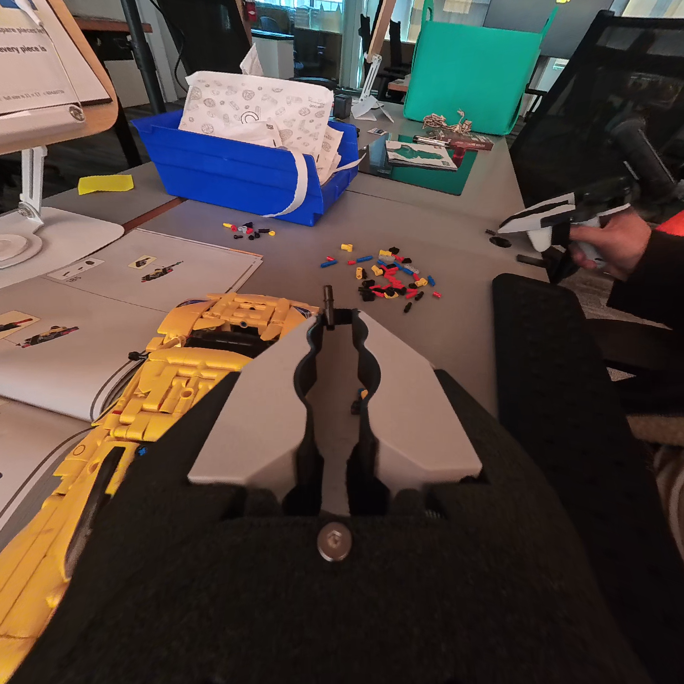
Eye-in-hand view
**Question:** From where this photo was taken, how far away is the yellow Lego car at (177,373)?
**Answer:** 17.3 centimeters

**Question:** depth of pixel (400,393)
**Answer:** 8.6 centimeters

**Question:** Estimate the distance between the camera and the instruction booklet at (122,296).
**Answer:** 30.2 centimeters

**Question:** Is the black connector pin at (327,305) in front of the blue bin at (237,174), as seen from the camera?
**Answer:** Yes

**Question:** closest to cam between pixel (3,376) and pixel (69,163)?
**Answer:** Pixel (3,376)

**Question:** Depth reading at pixel (474,214)?
**Answer:** 54.5 centimeters

